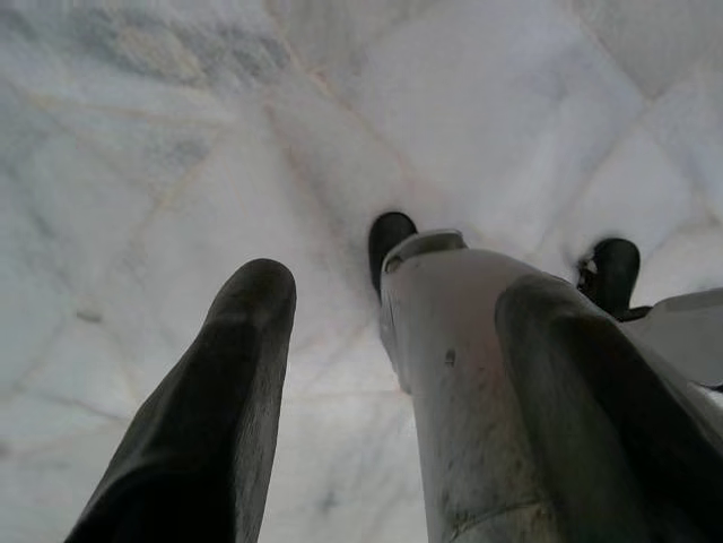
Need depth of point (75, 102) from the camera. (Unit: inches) 21.7 inches
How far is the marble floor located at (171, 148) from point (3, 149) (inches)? 7.8 inches
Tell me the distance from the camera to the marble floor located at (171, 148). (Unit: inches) 22.3 inches
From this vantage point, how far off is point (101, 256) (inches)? 22.9 inches
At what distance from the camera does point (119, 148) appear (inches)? 22.1 inches
